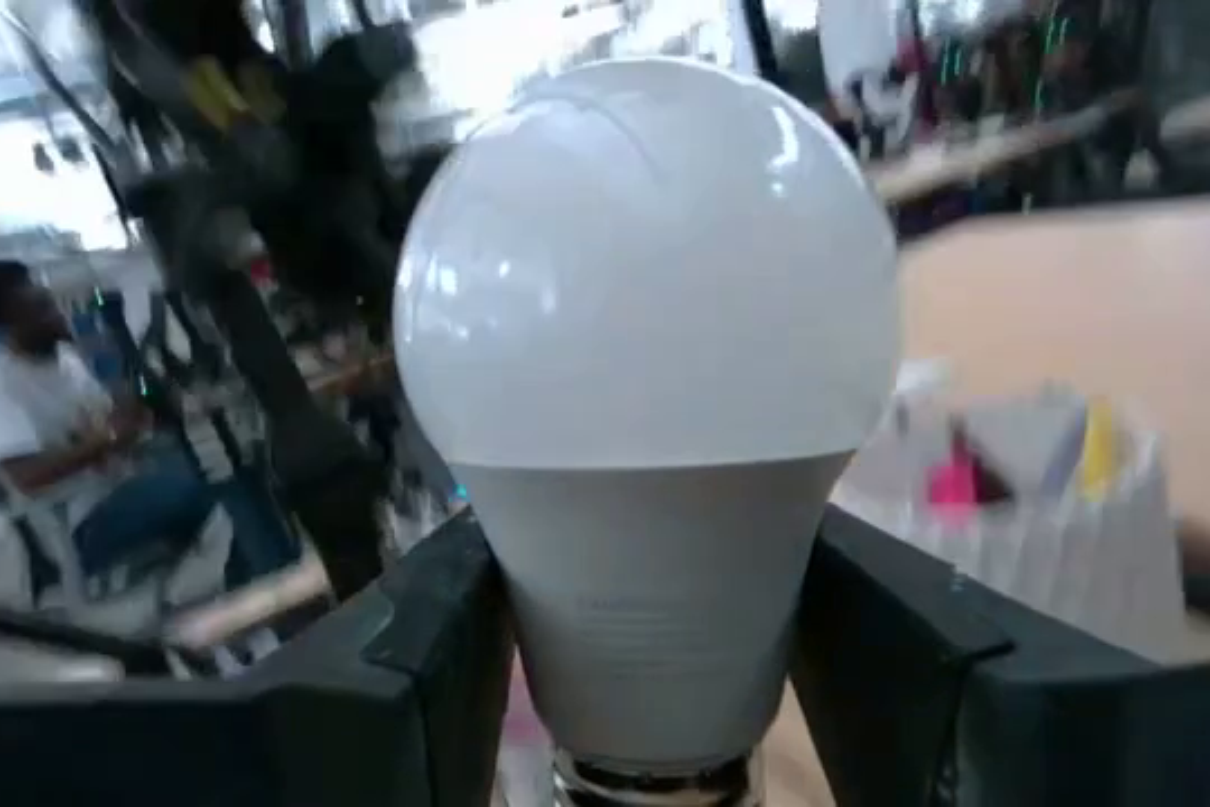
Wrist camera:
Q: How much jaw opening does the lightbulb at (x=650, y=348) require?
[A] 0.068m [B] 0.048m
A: [B]
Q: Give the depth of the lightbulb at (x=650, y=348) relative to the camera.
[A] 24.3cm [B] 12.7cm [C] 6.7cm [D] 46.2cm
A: [C]
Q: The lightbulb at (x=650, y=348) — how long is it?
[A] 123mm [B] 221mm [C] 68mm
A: [C]
